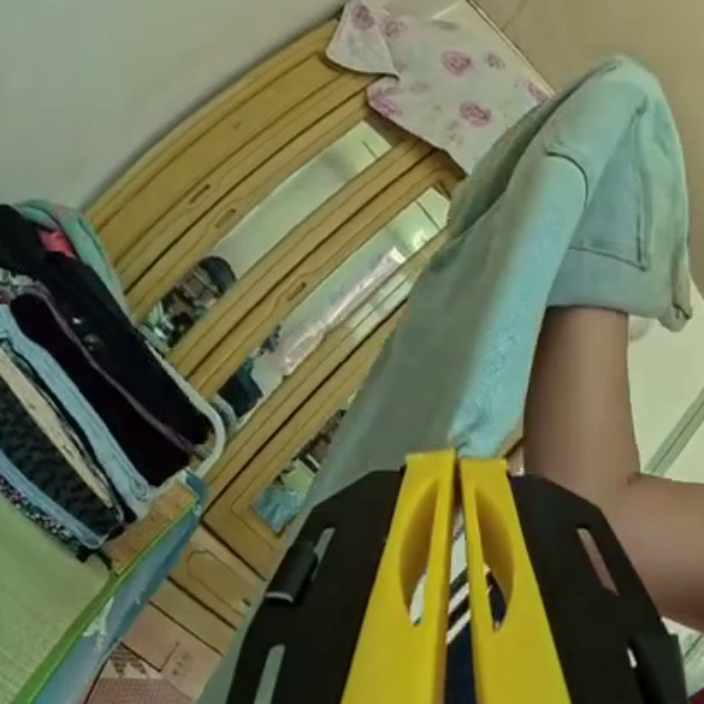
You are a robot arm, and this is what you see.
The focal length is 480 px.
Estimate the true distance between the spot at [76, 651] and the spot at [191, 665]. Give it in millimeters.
1602

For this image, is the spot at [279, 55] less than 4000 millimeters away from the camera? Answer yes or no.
yes

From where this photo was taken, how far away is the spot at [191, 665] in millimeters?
2019

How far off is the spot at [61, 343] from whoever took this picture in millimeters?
984

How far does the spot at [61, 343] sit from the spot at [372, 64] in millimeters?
2099

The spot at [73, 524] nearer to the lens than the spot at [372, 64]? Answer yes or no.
yes

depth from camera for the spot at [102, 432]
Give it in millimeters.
1016

